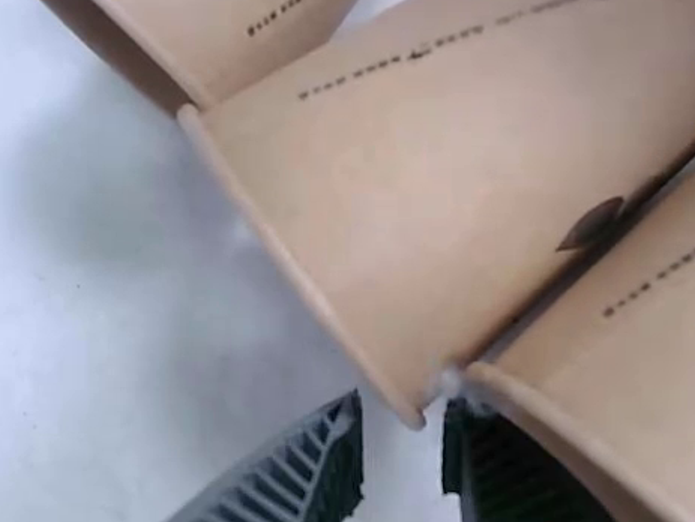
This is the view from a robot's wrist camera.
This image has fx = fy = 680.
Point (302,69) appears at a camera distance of 109mm.
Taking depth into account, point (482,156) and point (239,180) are 38mm apart.
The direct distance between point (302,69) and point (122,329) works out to 103mm.
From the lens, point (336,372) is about 164mm away.
